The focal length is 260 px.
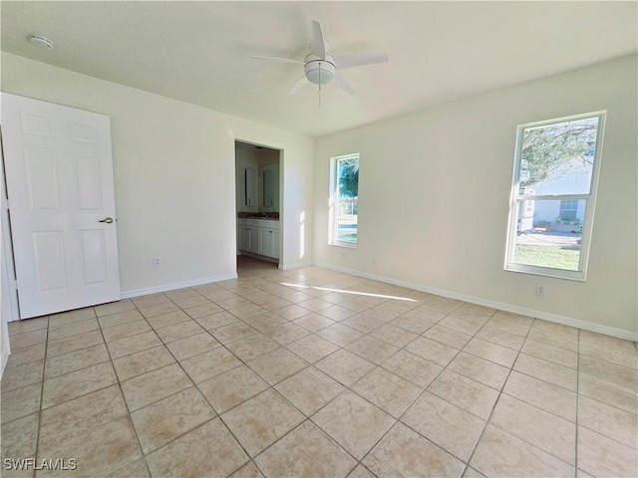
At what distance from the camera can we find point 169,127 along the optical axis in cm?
341

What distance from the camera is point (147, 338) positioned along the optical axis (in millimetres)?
2289

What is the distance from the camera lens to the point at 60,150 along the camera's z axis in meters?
2.67

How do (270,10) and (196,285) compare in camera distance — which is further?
(196,285)

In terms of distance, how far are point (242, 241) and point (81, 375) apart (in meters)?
4.73

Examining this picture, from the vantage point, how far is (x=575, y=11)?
1.81m

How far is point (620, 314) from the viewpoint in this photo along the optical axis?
7.99ft

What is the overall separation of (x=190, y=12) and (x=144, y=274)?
115 inches

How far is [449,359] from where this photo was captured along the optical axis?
2.04 m

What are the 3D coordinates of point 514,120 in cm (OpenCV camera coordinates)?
(217, -131, 288)

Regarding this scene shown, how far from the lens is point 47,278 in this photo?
2.67m

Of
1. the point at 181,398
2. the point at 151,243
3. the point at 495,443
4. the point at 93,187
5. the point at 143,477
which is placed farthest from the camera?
the point at 151,243

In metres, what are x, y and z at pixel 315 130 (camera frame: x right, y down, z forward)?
(-0.06, -1.95, 4.69)

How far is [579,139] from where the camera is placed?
2.60 m

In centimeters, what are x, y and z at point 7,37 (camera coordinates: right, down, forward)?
(-261, -169, 218)

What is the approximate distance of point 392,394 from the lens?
1.64m

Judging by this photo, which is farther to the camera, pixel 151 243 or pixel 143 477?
pixel 151 243

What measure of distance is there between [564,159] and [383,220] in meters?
2.18

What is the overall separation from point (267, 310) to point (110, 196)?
7.29 ft

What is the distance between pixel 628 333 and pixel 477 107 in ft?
8.96

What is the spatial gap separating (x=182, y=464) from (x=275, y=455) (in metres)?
0.41

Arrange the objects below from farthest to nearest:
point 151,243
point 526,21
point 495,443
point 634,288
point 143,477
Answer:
1. point 151,243
2. point 634,288
3. point 526,21
4. point 495,443
5. point 143,477
